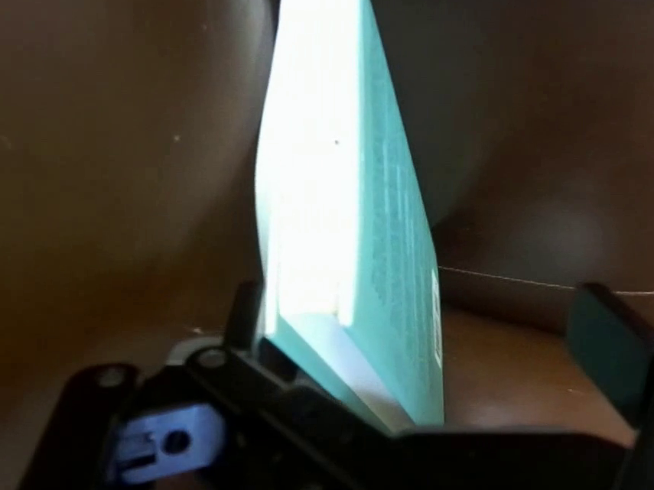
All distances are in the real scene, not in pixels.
<question>Based on this photo, what's the distance between the point at (47,301) and the point at (194,229)? Round it. Tell me briefly.</question>
<answer>Around 5 cm, point to point.</answer>
<question>Based on this photo, what's the distance between the point at (229,339) and the point at (154,364)? Round it. Tell me briefly.</question>
<answer>Around 4 cm, point to point.</answer>
<question>Based on this photo, what's the distance between the point at (126,459) and the point at (459,423)? Round it. Tell me briefly.</question>
<answer>Around 40 cm, point to point.</answer>
<question>I'd like the distance from the camera to the point at (459,423). Round it. Tell me briefly.</question>
<answer>Close to 46 cm.</answer>
